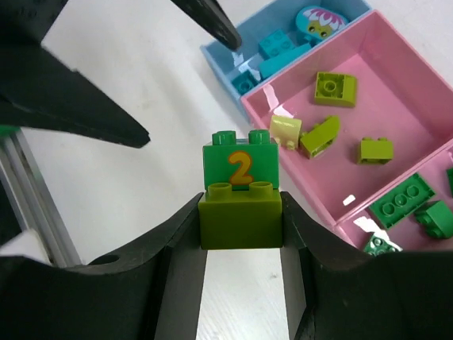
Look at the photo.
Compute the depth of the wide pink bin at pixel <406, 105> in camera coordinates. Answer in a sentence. The depth of the wide pink bin at pixel <406, 105> is 35.4 centimeters.
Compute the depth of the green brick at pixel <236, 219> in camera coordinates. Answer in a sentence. The depth of the green brick at pixel <236, 219> is 12.0 centimeters.
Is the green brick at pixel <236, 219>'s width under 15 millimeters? No.
